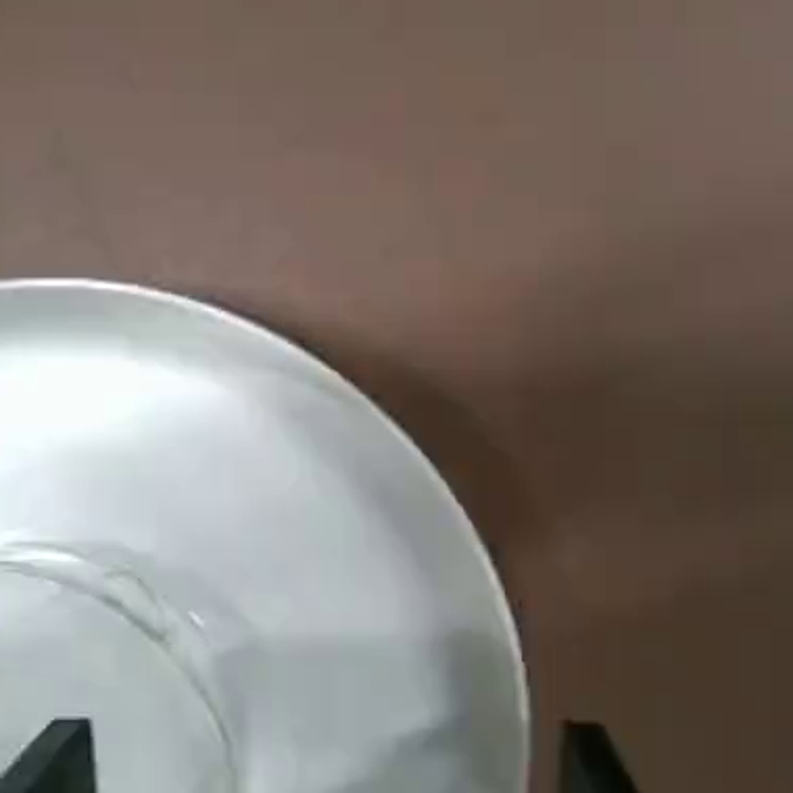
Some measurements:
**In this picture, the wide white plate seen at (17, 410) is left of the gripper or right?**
Easy: left.

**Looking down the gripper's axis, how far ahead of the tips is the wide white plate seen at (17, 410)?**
It's 1.6 cm.

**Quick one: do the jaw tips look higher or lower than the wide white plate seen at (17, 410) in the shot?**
In the shot, the jaw tips appear lower than the wide white plate seen at (17, 410).

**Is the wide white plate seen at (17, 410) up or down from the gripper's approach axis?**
Shift up.

